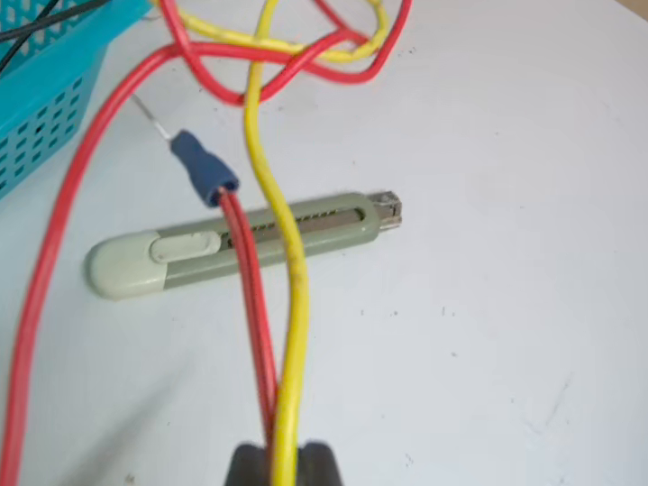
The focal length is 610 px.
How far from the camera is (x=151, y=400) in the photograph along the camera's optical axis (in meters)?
0.271

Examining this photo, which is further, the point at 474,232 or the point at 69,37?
the point at 474,232

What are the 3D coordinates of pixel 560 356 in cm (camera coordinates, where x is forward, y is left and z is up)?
(33.4, -12.0, -5.1)

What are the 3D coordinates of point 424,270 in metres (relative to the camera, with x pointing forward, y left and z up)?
(0.335, -0.053, -0.011)

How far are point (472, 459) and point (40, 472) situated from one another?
0.186 m

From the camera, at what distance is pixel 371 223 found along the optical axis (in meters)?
0.325

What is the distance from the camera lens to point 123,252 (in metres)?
0.282

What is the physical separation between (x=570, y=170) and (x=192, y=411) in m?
0.271

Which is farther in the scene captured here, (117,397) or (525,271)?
(525,271)

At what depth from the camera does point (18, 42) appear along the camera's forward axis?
28.2 centimetres

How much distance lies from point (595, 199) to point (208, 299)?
0.816 feet

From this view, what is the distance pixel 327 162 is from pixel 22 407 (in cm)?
19.1

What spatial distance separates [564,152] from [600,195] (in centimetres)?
3.3

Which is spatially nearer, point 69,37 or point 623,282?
point 69,37

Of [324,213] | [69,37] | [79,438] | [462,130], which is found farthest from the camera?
[462,130]

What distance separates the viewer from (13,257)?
28.0cm

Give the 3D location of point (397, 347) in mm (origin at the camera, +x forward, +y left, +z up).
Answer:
(312, -35, -45)

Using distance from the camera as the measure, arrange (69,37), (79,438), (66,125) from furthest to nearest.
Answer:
1. (66,125)
2. (79,438)
3. (69,37)

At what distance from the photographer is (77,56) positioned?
21.2 cm

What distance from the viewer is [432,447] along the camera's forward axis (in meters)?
0.295

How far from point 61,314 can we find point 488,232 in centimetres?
23.1

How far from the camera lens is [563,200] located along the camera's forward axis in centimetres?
38.3

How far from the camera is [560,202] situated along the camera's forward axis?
38.1cm
